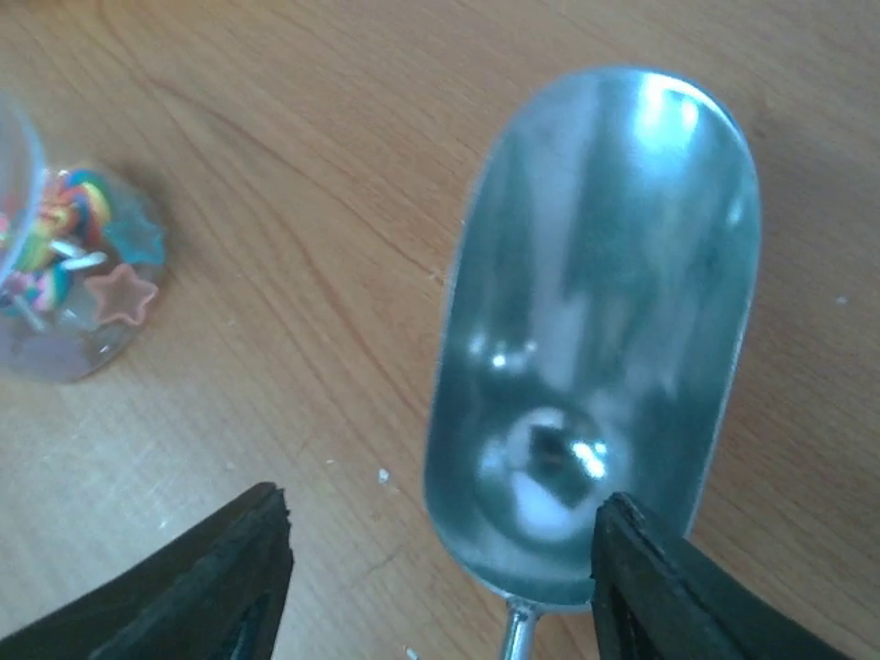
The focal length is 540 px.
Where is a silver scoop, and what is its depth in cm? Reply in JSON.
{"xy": [602, 285], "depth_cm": 13.8}
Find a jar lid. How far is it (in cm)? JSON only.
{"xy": [22, 165], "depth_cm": 14.4}
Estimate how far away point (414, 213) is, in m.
0.18
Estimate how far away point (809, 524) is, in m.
0.14
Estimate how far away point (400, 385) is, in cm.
16.5
